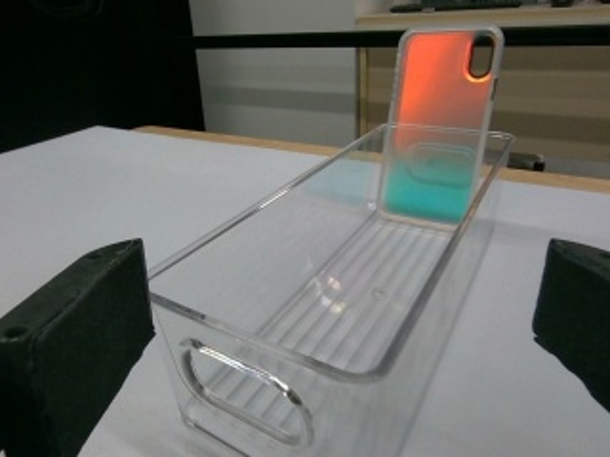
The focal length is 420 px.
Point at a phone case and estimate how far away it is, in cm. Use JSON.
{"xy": [448, 58], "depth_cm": 30.4}
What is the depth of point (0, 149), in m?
1.295
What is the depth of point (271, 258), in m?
0.230
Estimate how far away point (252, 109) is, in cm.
179.6
